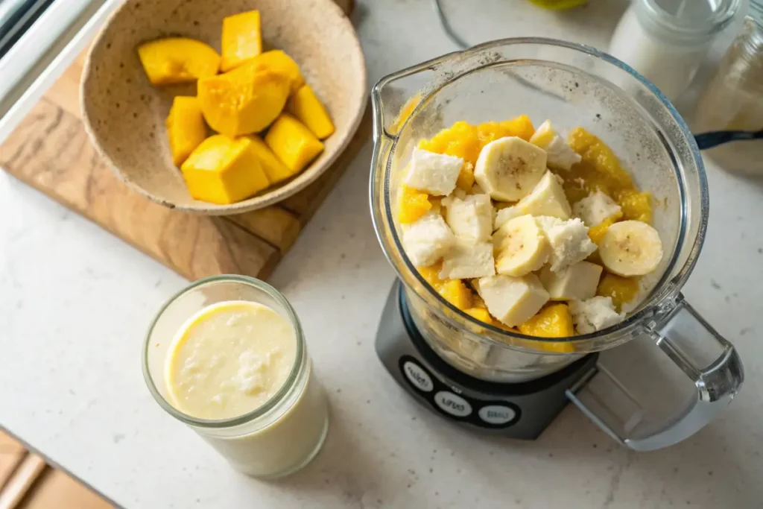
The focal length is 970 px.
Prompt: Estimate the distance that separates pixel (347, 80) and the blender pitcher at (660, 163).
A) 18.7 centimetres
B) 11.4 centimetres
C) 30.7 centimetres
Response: A

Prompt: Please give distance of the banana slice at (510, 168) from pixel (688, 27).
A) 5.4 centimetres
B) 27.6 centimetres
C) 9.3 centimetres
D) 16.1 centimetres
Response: D

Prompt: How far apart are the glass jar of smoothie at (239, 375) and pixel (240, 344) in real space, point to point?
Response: 1.7 centimetres

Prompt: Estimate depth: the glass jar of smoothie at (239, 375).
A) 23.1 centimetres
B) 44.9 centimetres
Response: B

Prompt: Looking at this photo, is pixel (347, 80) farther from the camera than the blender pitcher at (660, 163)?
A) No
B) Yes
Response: B

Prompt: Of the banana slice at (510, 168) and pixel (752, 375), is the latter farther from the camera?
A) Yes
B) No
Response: A

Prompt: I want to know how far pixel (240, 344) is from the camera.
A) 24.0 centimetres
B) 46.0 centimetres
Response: B

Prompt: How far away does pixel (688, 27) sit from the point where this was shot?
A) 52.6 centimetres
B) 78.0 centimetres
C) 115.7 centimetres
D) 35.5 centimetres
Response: A

